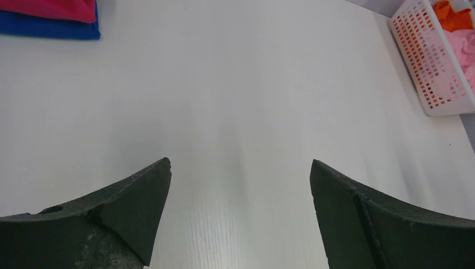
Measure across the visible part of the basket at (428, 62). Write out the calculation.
Actual size ≈ 10.2 cm
Opposite edges: (408, 69), (452, 51)
Apparent size = √((452 - 408)² + (69 - 51)²) = 48 px
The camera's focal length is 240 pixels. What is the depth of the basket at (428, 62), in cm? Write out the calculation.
Depth = focal length · actual size / apparent size = 240 · 10.2 / 48 = 51.0 cm
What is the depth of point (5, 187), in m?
0.220
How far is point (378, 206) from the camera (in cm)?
8.0
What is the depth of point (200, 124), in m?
0.321
